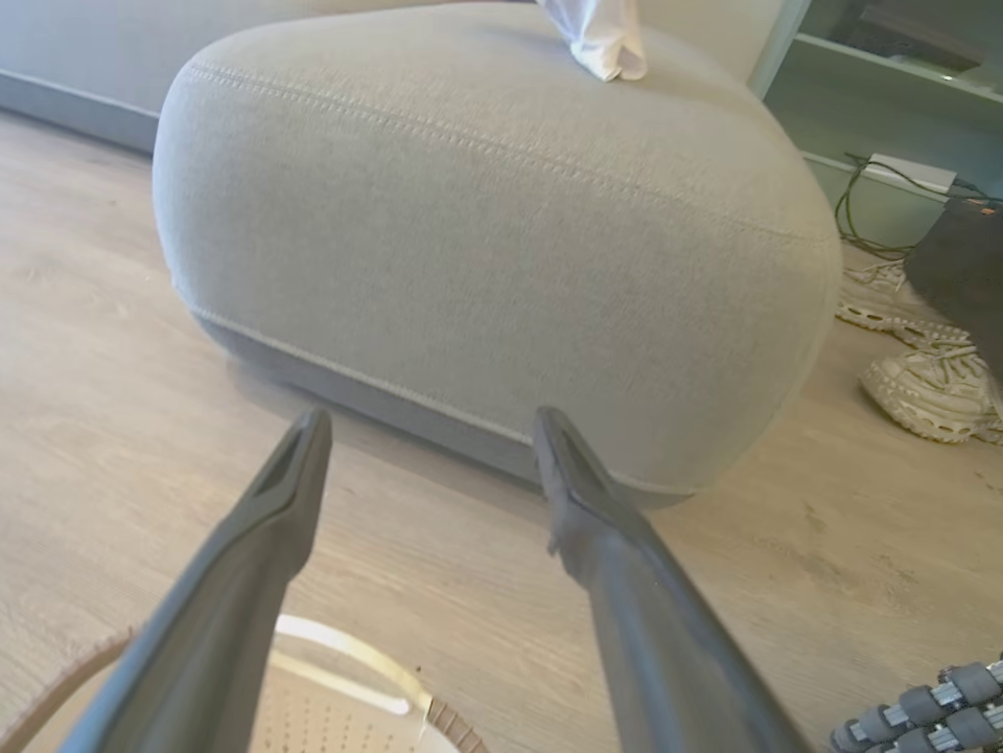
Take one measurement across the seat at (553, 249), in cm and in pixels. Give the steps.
True size ≈ 54.1 cm
Edges: (154, 161), (834, 311)
Size in pixels = √((834 - 154)² + (311 - 161)²) = 696 px
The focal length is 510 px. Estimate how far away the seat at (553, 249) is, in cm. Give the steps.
Distance = focal length × true size / size in pixels = 510 × 54.1 / 696 = 39.6 cm
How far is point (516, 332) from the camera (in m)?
0.398
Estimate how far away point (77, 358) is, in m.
0.601
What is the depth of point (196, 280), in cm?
48.8
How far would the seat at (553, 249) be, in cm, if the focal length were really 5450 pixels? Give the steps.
Distance = focal length × true size / size in pixels = 5450 × 54.1 / 696 = 423.6 cm
